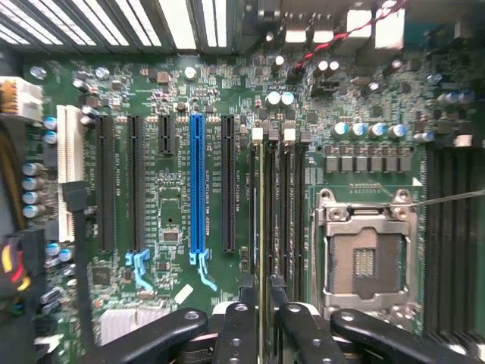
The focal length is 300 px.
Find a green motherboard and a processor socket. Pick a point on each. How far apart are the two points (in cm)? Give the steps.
Green motherboard: at (175, 114), depth ≈ 20.2 cm
Processor socket: at (364, 259), depth ≈ 20.9 cm
Gap in the image plane ≈ 16.5 cm
Depth gap = 20.9 − 20.2 = 0.7 cm
Straight-line distance = √(gap in the image plane² + depth gap²) = √(16.5² + 0.7²) = 16.5 cm
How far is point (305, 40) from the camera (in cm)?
18.9
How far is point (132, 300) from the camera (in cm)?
20.5
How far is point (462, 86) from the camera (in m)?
0.211
